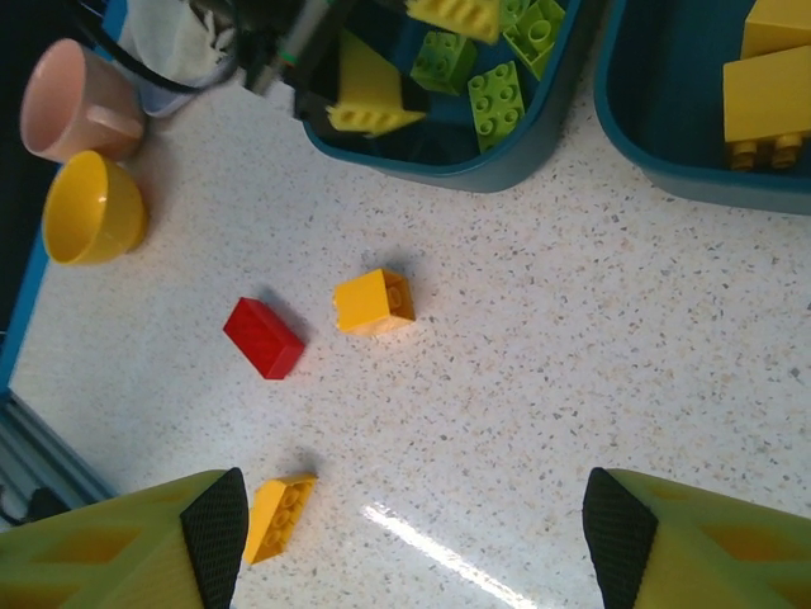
Which half of the picture (right or left) would you mask so that the red lego at (271,348) stays visible? -> right
With sorted(objs, key=lambda o: o.x), would the orange-yellow square plastic brick at (280,501) appear after or before a detection at the image's centre column? -> before
If someone accidentally deleted half the image and the orange-yellow square plastic brick at (280,501) vanished, which half went, left or right? -> left
A graduated filter darkens the photo progressively toward its top edge. Which of the orange-yellow square plastic brick at (280,501) or the red lego at (271,348) gets darkened more? -> the red lego
